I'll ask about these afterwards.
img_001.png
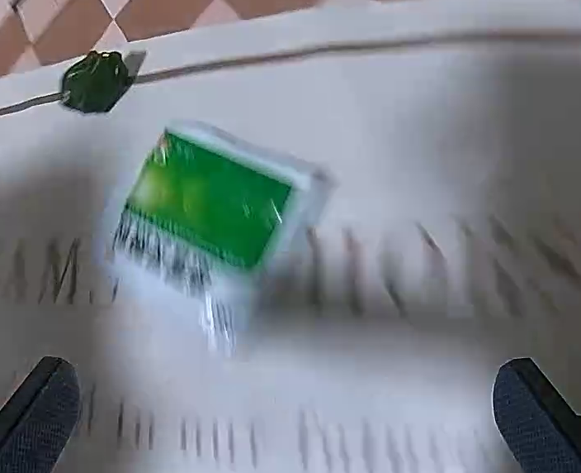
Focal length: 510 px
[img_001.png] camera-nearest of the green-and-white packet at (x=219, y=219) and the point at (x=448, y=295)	The point at (x=448, y=295)
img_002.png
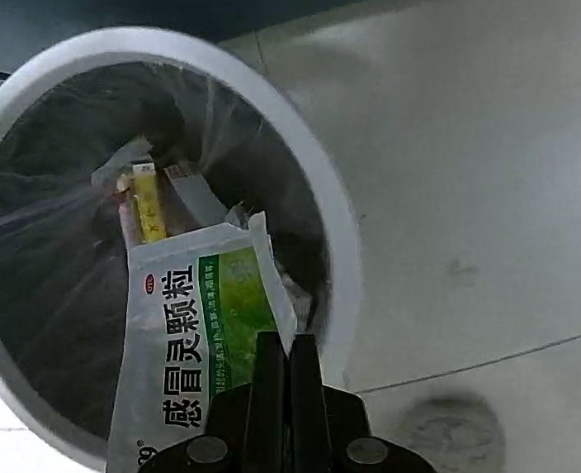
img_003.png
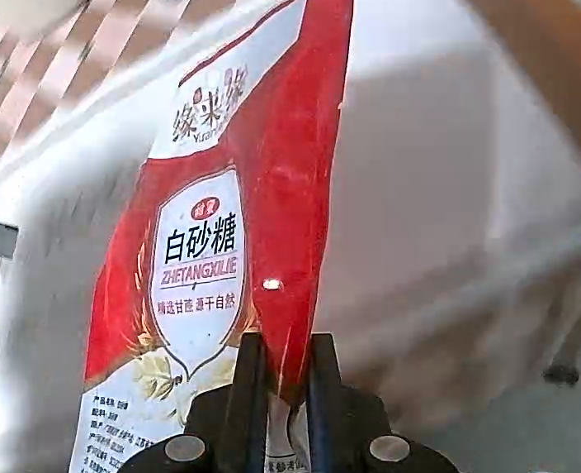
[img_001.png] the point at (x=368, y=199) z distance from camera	153 millimeters
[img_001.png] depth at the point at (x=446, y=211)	146 millimeters
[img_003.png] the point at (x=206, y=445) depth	79 millimeters
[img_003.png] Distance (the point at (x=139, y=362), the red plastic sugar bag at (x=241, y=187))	57 millimeters
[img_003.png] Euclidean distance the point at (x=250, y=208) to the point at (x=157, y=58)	210 millimeters
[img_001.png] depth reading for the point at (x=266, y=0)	184 millimeters
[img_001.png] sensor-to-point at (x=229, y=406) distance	153 millimeters
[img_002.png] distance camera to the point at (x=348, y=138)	415 millimeters
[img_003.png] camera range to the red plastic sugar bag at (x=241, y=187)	134 millimeters
